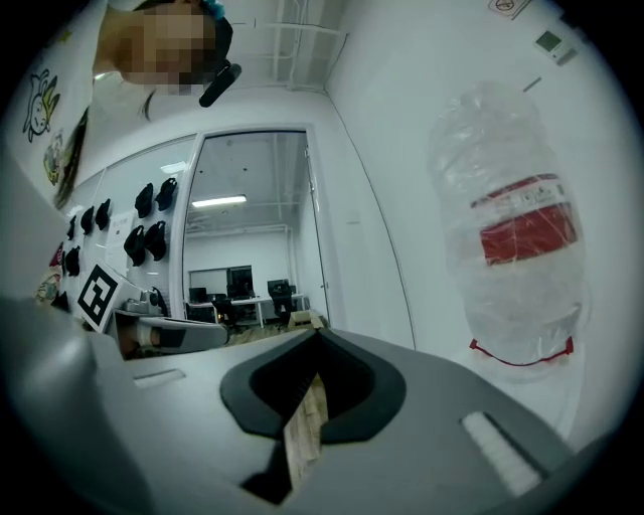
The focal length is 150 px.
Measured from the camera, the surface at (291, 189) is three hundred forty-seven centimetres away.
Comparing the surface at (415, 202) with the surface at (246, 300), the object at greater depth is the surface at (246, 300).
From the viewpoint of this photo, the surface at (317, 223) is ninety-three centimetres away.
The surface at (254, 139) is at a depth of two hundred twenty-three centimetres.
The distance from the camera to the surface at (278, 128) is one hundred four centimetres.
